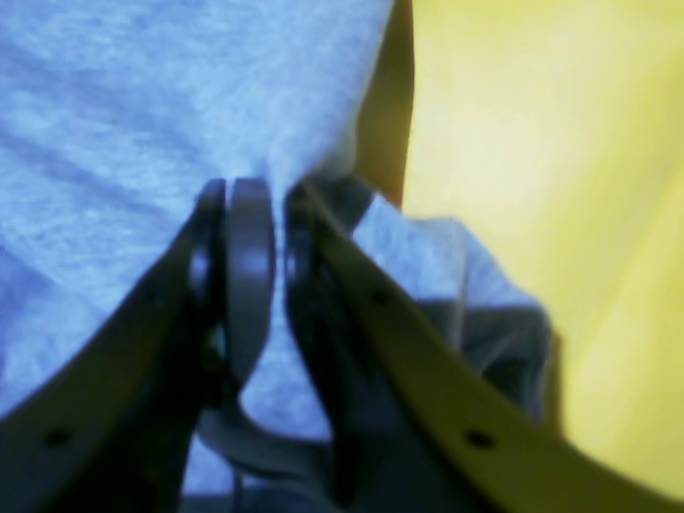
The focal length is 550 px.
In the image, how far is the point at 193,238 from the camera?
9.5 cm

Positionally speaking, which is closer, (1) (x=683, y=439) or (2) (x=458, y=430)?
(2) (x=458, y=430)

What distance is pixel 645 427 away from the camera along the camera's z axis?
0.186m

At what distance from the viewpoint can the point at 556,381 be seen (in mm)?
187

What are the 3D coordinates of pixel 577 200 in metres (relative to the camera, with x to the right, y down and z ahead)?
(0.075, -0.018, 0.190)

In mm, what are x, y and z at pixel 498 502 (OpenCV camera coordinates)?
(14, 23, 54)

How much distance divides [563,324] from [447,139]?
0.071 m

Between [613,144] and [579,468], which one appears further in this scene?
[613,144]

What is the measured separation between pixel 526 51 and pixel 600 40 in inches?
0.93

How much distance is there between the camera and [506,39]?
192 mm

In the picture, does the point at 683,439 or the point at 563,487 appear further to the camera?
the point at 683,439

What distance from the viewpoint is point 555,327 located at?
18.7 centimetres

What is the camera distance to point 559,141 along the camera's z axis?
0.191 metres

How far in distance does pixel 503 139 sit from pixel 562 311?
0.194ft

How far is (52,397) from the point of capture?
60mm

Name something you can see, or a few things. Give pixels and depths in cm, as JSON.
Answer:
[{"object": "table", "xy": [667, 132], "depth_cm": 19.1}]

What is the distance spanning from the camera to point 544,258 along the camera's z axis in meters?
0.188
